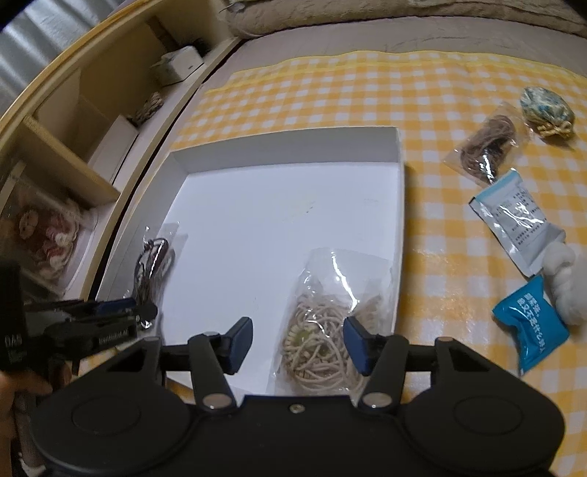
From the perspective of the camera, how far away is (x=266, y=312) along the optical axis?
24.9cm

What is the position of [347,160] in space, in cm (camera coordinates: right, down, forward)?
(5.6, -10.9, 30.0)

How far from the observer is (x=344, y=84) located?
1.262 feet

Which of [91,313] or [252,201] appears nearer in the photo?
[91,313]

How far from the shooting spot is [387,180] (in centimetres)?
27.7

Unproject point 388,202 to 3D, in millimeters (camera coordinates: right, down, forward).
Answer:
(91, -52, 264)

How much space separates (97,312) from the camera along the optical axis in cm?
22.1

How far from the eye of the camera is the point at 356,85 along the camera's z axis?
0.38 meters

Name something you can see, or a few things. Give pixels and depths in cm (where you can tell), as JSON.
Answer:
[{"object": "shallow white box", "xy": [286, 147], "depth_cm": 30.8}, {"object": "pale sachet", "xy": [517, 220], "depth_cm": 18.8}, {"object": "blue packet", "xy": [530, 323]}]

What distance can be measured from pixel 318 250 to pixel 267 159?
0.15 meters

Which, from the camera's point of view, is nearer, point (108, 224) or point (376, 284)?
point (376, 284)

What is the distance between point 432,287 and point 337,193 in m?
0.14

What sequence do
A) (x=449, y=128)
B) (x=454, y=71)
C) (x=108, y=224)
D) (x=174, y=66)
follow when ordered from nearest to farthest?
(x=449, y=128) → (x=454, y=71) → (x=108, y=224) → (x=174, y=66)

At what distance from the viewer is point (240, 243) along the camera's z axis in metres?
0.30

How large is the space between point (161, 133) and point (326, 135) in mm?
400

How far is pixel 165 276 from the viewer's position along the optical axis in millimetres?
309

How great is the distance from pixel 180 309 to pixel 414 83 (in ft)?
1.50

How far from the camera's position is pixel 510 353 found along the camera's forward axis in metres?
0.16
